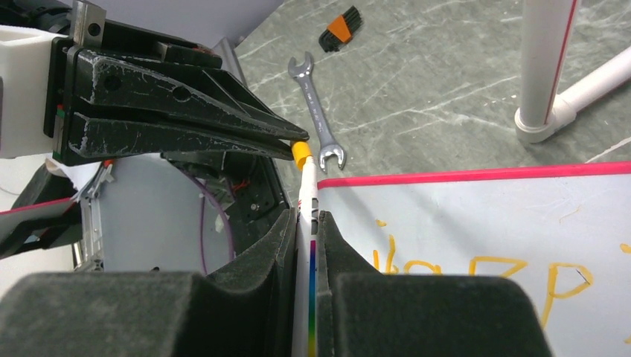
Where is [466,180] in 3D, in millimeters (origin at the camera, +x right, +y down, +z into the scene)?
(90, 2, 201)

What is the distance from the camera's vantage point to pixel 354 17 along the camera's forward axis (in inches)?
19.79

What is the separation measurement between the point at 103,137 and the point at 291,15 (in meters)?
0.51

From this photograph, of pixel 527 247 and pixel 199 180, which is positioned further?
pixel 199 180

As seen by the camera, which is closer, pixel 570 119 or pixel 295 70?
pixel 570 119

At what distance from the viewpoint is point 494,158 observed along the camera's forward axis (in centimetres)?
36.4

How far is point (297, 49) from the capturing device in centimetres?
55.9

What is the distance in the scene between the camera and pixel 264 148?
20.4 centimetres

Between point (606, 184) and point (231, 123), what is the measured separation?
20.7 cm

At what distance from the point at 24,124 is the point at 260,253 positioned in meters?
0.14

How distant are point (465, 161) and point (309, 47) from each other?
32.3 cm

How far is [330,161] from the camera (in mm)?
475

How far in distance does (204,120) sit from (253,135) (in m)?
0.03

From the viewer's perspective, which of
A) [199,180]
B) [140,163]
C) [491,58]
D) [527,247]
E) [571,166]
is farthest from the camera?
[140,163]

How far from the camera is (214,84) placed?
20.7cm

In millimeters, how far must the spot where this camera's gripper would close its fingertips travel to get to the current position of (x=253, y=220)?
386

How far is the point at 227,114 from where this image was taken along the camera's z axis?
7.33 inches

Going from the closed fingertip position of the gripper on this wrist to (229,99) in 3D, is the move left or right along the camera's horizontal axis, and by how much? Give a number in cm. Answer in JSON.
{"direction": "left", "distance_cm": 5.3}

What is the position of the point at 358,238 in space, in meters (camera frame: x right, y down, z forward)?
(0.029, 0.049, 0.256)

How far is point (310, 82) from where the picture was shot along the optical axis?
20.60 inches

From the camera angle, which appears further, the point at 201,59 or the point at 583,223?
the point at 201,59

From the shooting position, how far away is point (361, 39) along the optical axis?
495 millimetres

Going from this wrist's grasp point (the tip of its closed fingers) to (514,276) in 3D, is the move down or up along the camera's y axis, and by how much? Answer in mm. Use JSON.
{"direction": "down", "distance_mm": 46}

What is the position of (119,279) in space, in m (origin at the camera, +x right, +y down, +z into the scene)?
(-0.022, 0.011, 0.035)

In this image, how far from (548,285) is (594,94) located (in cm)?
22.2

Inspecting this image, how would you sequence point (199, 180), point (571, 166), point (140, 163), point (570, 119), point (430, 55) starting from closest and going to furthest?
point (571, 166), point (570, 119), point (430, 55), point (199, 180), point (140, 163)

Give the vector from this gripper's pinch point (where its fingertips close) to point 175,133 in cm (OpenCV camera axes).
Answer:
(-7.6, -4.3, 3.1)
